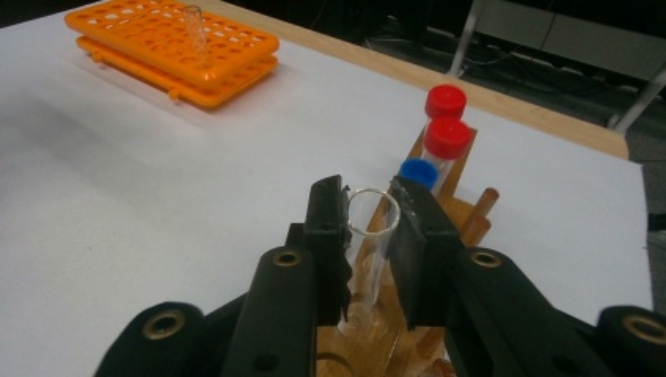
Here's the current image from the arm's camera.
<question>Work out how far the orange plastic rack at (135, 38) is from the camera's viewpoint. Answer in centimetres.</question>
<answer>38.6 centimetres</answer>
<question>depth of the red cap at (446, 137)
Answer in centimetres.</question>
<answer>15.9 centimetres</answer>
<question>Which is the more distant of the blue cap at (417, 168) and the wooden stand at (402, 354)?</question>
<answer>the wooden stand</answer>
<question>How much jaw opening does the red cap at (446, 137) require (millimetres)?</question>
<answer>20 millimetres</answer>
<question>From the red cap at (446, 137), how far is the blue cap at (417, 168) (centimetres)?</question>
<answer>2.4 centimetres</answer>
